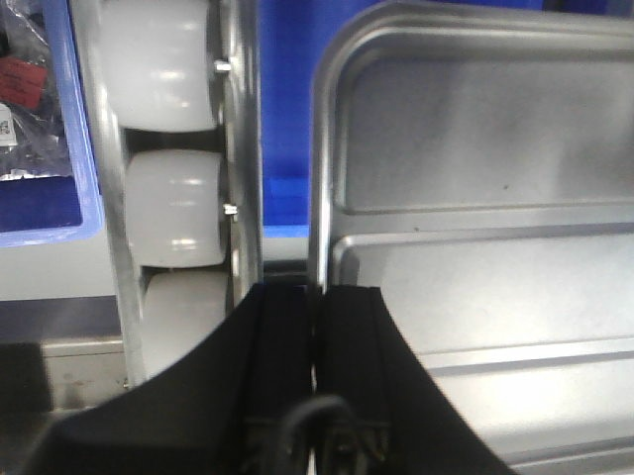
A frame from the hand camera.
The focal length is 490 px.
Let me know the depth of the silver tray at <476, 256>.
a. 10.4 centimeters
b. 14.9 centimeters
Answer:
b
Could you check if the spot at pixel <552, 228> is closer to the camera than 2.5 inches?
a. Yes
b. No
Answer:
b
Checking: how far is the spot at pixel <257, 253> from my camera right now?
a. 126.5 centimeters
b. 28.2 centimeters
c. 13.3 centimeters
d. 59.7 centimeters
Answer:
c
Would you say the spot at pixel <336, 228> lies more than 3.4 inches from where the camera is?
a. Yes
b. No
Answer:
a
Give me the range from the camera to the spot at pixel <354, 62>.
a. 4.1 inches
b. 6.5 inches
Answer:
a
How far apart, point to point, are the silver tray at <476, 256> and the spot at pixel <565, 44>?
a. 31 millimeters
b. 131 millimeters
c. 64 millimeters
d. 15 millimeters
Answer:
c
